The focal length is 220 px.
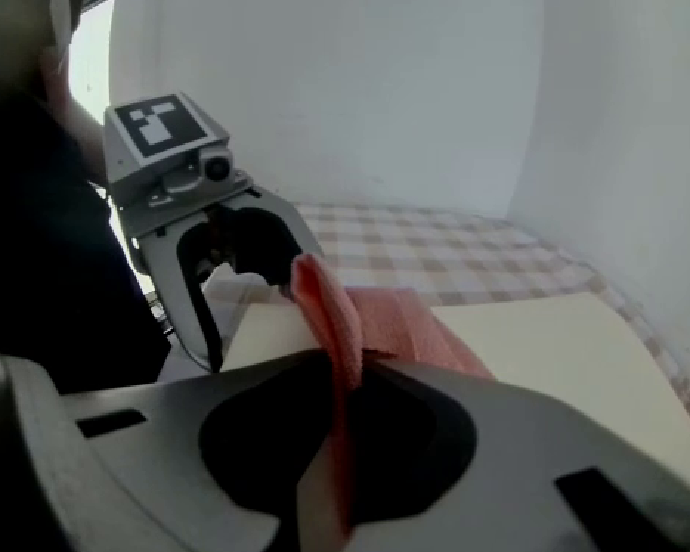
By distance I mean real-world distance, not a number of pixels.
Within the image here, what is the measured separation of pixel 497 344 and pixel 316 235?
0.300 metres

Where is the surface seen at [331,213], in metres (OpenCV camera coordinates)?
(-0.028, -0.129, 0.446)

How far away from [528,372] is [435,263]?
0.220m

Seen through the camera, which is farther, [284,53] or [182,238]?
[284,53]

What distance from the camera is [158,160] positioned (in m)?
0.099

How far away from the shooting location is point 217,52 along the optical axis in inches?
11.39

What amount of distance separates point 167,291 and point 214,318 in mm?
124

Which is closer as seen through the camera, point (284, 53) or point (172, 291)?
point (172, 291)

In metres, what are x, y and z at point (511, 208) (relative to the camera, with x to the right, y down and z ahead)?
(0.477, -0.176, 0.527)

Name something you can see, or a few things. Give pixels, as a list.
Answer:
- pink cloth (378, 325)

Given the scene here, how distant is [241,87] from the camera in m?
0.349

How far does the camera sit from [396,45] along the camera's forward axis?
307 millimetres

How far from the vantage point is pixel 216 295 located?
24.4 cm

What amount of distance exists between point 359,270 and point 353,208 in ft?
0.742

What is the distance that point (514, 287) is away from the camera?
11.19 inches

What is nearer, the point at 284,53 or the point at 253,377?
the point at 253,377

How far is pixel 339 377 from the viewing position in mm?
103

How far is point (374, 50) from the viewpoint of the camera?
1.040 ft
